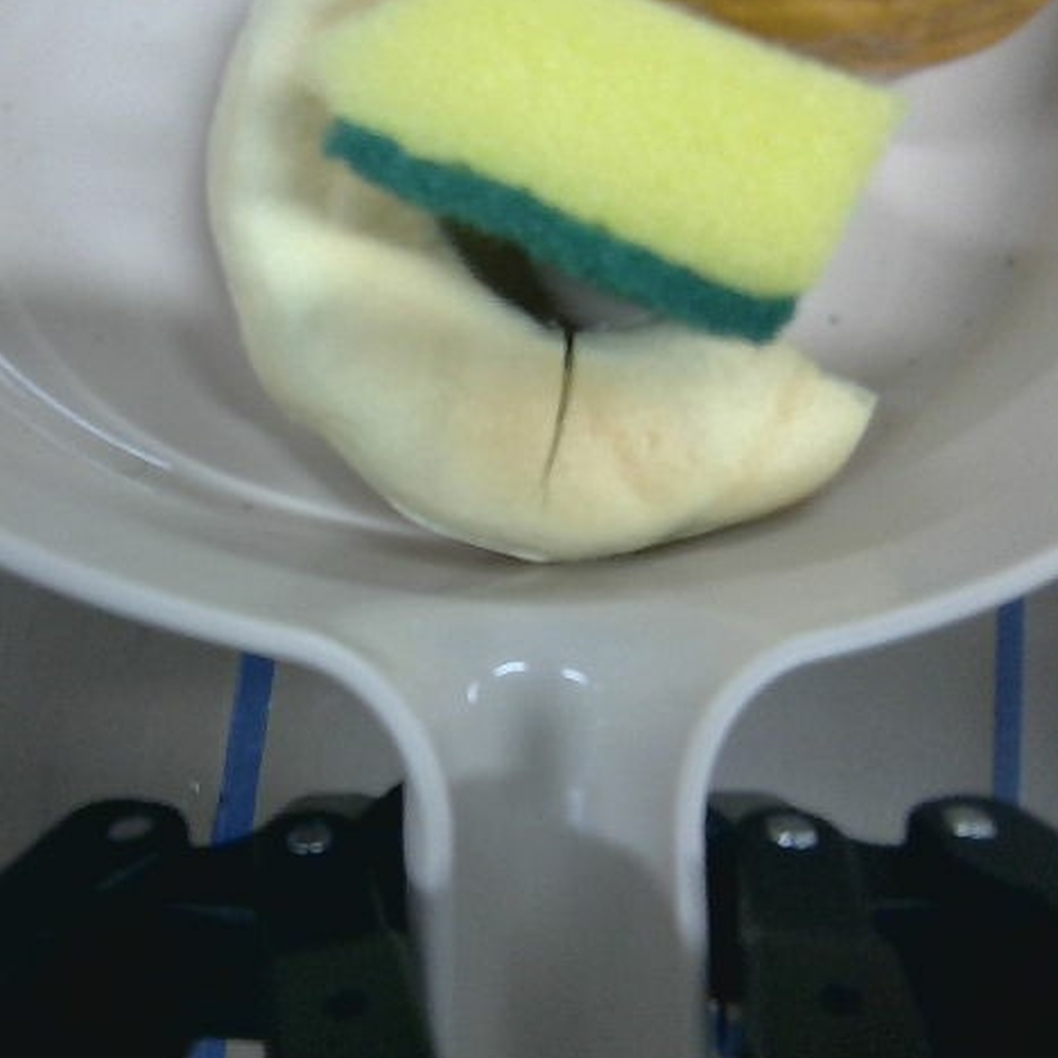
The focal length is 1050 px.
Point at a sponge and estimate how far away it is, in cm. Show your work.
Position in the image: (616, 145)
Opposite edges: (344, 27), (841, 232)
Span in pixels = √((841 - 344)² + (232 - 27)²) = 538 px
Physical span ≈ 6.8 cm
Distance = focal length · physical span / span in pixels = 1050 · 6.8 / 538 = 13.3 cm
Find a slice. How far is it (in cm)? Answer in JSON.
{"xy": [548, 419], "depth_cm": 14.8}
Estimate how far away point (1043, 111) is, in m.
0.174
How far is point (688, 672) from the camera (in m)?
0.121
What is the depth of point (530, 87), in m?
0.128
